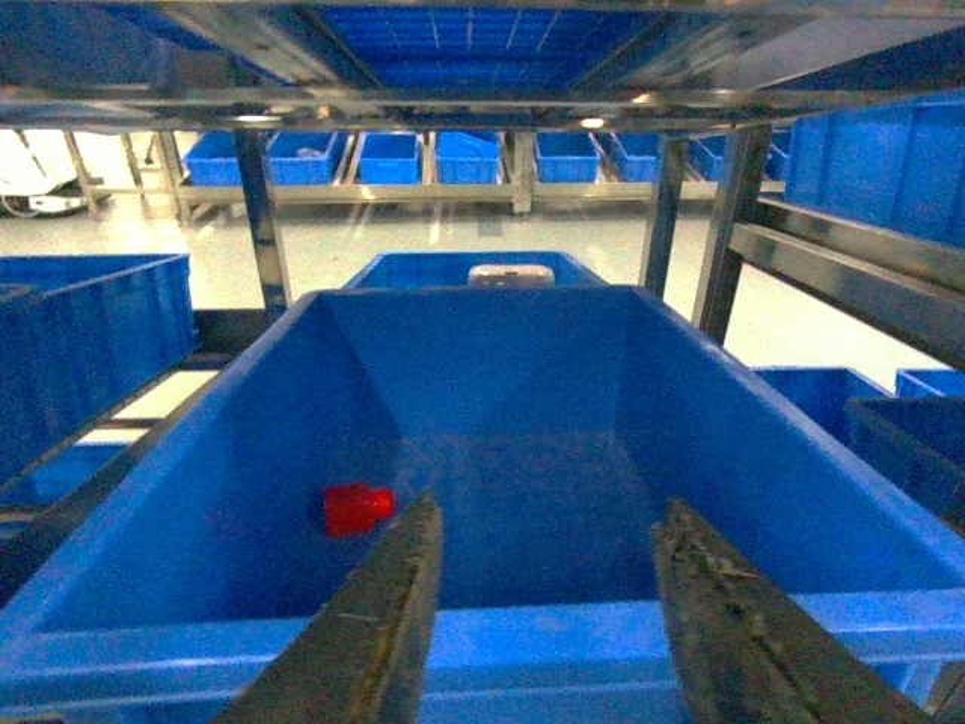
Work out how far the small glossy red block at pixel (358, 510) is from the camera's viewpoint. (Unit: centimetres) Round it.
51cm.
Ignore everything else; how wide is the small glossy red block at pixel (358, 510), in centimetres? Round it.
4cm.
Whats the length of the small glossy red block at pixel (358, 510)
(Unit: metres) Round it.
0.06m.
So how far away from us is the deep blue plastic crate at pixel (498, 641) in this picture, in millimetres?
185mm.
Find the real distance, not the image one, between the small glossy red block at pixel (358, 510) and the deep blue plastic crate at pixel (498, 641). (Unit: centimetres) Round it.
35cm.
